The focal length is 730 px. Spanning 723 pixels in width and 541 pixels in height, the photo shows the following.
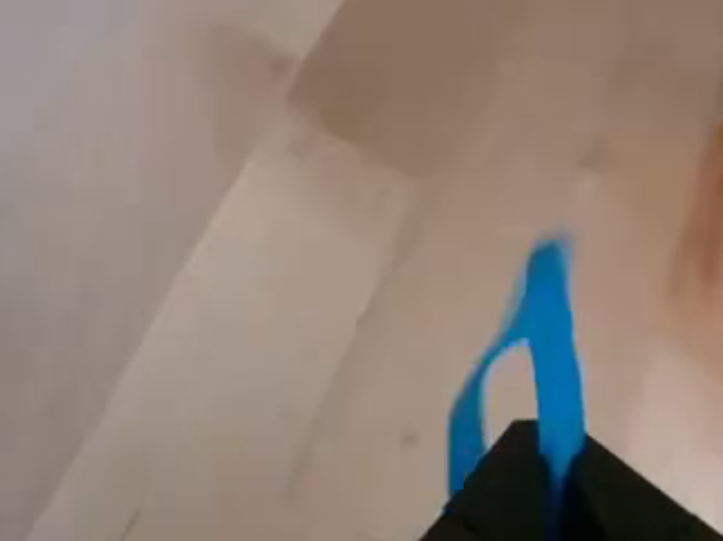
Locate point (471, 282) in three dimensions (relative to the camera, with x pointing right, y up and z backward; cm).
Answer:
(3.3, -0.4, -21.3)

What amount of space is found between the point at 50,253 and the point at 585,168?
0.529 ft

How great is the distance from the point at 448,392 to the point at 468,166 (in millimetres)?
72

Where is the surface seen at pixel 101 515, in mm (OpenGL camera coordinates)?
(-57, -55, -168)

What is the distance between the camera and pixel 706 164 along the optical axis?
10.19 inches

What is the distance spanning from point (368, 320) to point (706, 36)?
7.49 inches

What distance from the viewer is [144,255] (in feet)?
0.620

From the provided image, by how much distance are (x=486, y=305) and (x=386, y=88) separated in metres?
0.073

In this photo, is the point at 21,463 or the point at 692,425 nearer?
the point at 21,463

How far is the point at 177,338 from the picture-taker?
18.4cm

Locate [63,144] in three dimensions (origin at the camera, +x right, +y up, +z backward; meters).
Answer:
(-0.072, 0.030, -0.193)

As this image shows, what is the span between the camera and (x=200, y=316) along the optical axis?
0.188 meters

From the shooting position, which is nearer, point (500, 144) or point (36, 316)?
point (36, 316)

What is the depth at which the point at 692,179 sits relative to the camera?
254 millimetres

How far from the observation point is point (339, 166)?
8.38 inches

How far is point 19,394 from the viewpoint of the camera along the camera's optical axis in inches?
6.75

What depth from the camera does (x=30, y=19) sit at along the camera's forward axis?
0.201 metres

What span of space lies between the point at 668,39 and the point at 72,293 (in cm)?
22.7

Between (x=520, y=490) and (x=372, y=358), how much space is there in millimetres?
120

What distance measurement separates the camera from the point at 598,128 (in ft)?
0.810
